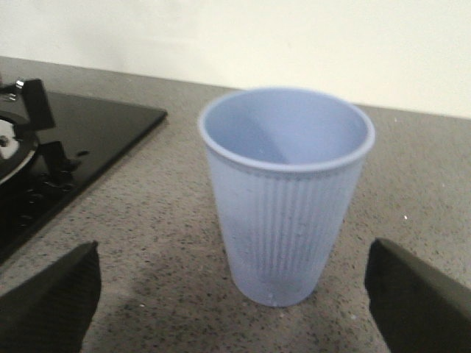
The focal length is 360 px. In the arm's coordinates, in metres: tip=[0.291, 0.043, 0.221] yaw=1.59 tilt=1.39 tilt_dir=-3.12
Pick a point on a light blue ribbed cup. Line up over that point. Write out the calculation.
Light blue ribbed cup: pixel (284, 198)
Going straight down, the gripper lands: below the image
Error right in the image: about 0.020 m
Error up in the image: about 0.039 m
Image right, in the arm's axes = (cos(yaw), sin(yaw)) = (cos(1.59), sin(1.59)) = (-0.019, 1.000)
Image up, in the arm's axes = (-sin(yaw), cos(yaw)) = (-1.000, -0.019)
Move = error right * image right + error up * image up = 0.020 * (-0.019, 1.000) + 0.039 * (-1.000, -0.019) = (-0.039, 0.019) m
Target = tip + move = (0.291, 0.043) + (-0.039, 0.019) = (0.252, 0.062) m
Distance to move = sqrt((-0.039)^2 + 0.019^2) = 0.043 m
Lined up already (within 0.02 m)? 0.043 >= 0.02, so no
